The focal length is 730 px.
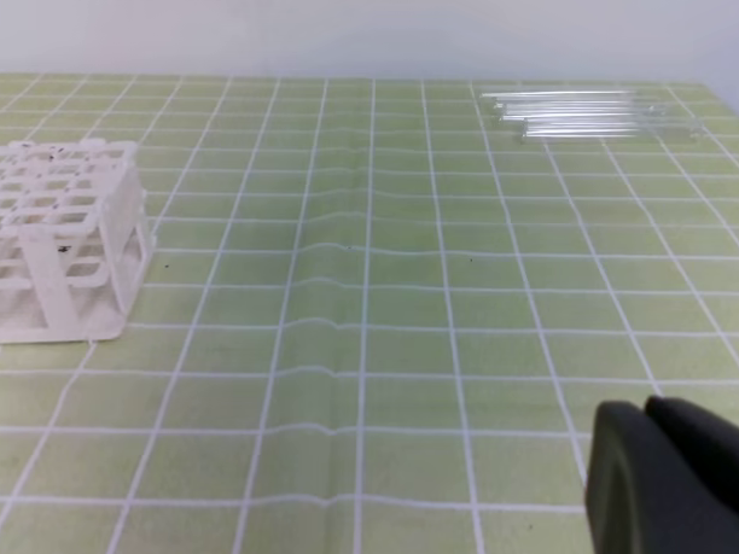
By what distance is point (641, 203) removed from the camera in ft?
1.711

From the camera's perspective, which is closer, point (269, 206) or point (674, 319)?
point (674, 319)

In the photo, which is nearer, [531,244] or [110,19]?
[531,244]

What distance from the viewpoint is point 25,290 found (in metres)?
0.389

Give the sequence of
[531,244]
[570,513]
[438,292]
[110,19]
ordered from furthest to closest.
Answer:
1. [110,19]
2. [531,244]
3. [438,292]
4. [570,513]

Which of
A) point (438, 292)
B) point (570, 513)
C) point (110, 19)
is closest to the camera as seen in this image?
point (570, 513)

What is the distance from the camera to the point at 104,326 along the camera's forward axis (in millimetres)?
389

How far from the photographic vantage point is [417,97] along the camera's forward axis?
2.319 ft

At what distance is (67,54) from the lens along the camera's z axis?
2.462 feet

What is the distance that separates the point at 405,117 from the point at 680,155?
0.755 ft

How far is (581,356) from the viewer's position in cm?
37.5

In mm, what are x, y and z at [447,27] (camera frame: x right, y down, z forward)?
(76, -244, 731)

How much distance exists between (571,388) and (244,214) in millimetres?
255

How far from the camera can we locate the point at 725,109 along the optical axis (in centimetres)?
68.4

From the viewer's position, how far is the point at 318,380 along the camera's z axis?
357mm

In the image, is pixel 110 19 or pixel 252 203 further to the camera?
pixel 110 19

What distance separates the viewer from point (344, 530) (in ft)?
0.927

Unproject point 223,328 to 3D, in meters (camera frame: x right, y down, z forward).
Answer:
(-0.078, 0.028, 0.393)

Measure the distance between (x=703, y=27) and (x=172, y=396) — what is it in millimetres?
635

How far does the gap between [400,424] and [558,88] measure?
1.624 feet

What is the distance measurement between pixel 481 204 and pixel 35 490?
1.106 ft

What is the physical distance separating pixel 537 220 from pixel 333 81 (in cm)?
32.6

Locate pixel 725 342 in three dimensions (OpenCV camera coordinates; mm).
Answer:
(185, 34, 387)
